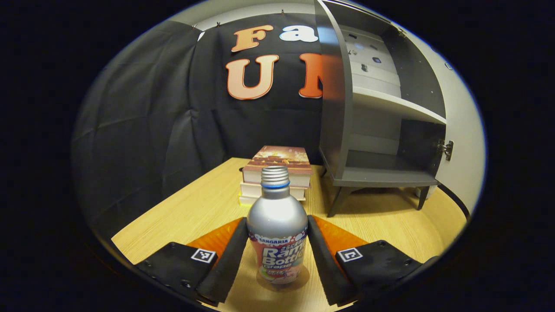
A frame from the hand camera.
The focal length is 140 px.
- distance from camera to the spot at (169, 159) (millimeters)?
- 607mm
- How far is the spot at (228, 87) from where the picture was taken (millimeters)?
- 681mm
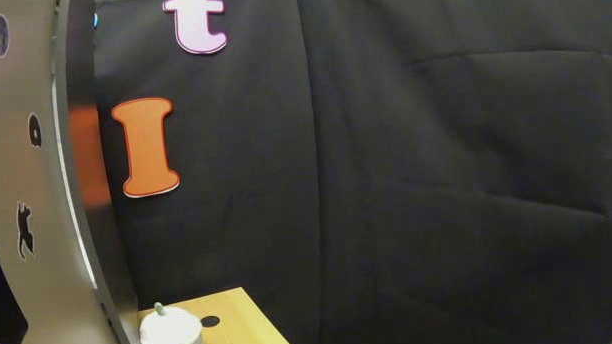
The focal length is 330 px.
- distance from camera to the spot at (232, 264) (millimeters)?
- 889mm
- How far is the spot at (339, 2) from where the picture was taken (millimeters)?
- 848mm
